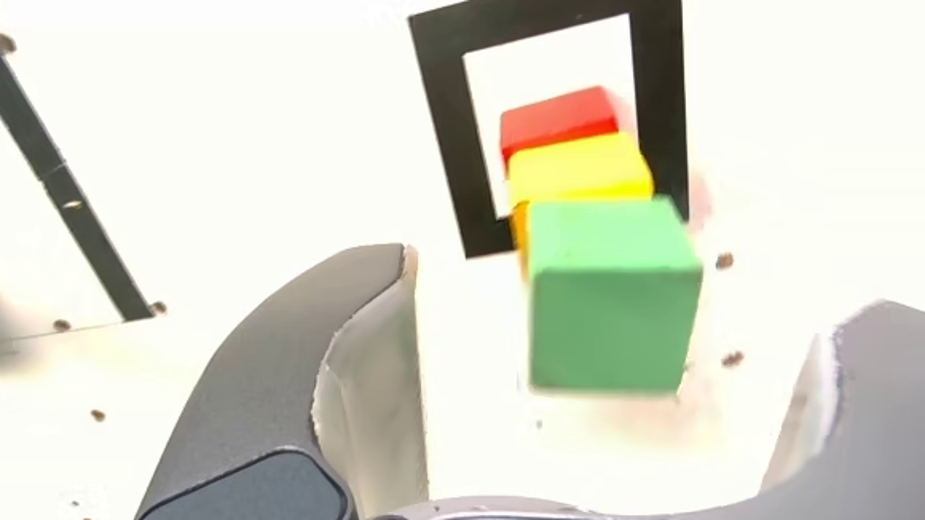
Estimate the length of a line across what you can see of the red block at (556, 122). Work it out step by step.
Real size ≈ 4.0 cm
Edges: (502, 139), (613, 105)
Apparent size = sqrt((613 - 502)^2 + (139 - 105)^2) = 116 px
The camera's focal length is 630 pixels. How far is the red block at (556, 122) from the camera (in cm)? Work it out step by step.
Depth = focal length * real size / apparent size = 630 * 4.0 / 116 = 21.7 cm
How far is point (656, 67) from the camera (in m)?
0.232
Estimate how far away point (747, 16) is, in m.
0.219
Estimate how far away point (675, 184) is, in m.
0.255
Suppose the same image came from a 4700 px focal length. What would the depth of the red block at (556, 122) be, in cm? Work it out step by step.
Depth = focal length * real size / apparent size = 4700 * 4.0 / 116 = 162.1 cm
